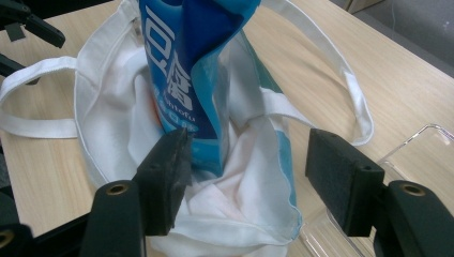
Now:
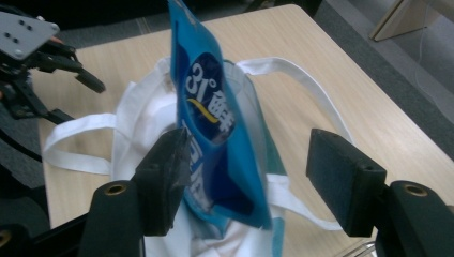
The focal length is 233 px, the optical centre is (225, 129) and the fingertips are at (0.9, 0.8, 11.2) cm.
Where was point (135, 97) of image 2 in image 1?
[99, 44]
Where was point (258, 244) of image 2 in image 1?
[264, 169]
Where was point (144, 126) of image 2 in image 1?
[114, 79]
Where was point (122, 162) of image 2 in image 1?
[90, 113]
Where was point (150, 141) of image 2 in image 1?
[123, 91]
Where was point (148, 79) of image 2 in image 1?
[112, 24]
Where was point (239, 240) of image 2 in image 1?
[240, 174]
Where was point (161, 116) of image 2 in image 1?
[131, 62]
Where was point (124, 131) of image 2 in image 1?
[89, 76]
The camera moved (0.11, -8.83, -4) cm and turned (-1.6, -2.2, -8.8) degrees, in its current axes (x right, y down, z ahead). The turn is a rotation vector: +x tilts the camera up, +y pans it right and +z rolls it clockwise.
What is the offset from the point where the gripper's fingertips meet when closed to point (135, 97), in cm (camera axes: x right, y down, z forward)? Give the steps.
In image 1: (99, 44)
Lens distortion: small
With the camera's turn undone = (99, 44) rotated by (1.6, 2.2, 8.8) degrees = (124, 21)
Shift in y = 21 - 97 = -76 px
Pixels from centre = 21 - 129 = -108 px
Depth = (focal length * move down - pixels from centre * move ahead) / shift = (233 * (-8.83) - (-108) * (-4)) / (-76) = (-2057.39 - 432) / (-76) = -2489.39 / (-76) = 32.8 cm
Right of the camera: about -12.8 cm
Down from the camera: about -4.4 cm
From the fingertips = (right, down, depth) - fingertips = (-12.8, -4.4, 32.8) - (0.9, 0.8, 11.2) = (-13.7, -5.2, 21.6) cm
Between the fingers? no
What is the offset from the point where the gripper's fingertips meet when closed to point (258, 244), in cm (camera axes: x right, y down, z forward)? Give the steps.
In image 1: (264, 169)
Lens distortion: small
With the camera's turn undone = (264, 169) rotated by (1.6, 2.2, 8.8) degrees = (267, 169)
Shift in y = 169 - 244 = -75 px
Pixels from centre = 169 - 129 = 40 px
Depth = (focal length * move down - pixels from centre * move ahead) / shift = (233 * (-8.83) - 40 * (-4)) / (-75) = (-2057.39 - (-160)) / (-75) = -1897.39 / (-75) = 25.3 cm
Right of the camera = (x - centre x) * depth / focal length = (258 - 225) * 25.3 / 233 = 3.6 cm
Down from the camera = (y - centre y) * depth / focal length = (244 - 129) * 25.3 / 233 = 12.5 cm
From the fingertips = (right, down, depth) - fingertips = (3.6, 12.5, 25.3) - (0.9, 0.8, 11.2) = (2.7, 11.7, 14.1) cm
Between the fingers? no
